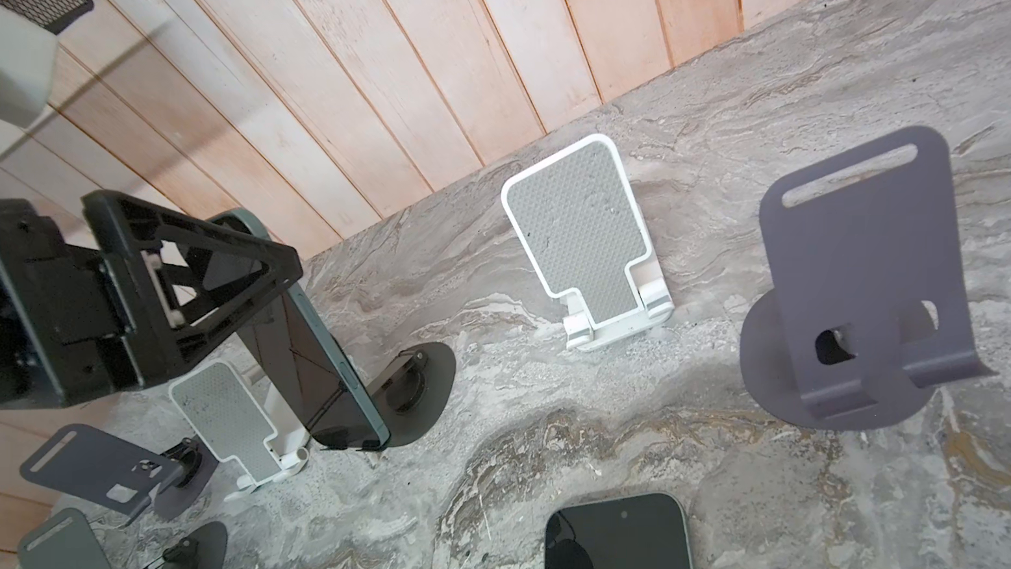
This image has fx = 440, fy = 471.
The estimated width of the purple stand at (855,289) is 100 mm.
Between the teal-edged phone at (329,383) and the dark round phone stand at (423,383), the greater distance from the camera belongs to the dark round phone stand.
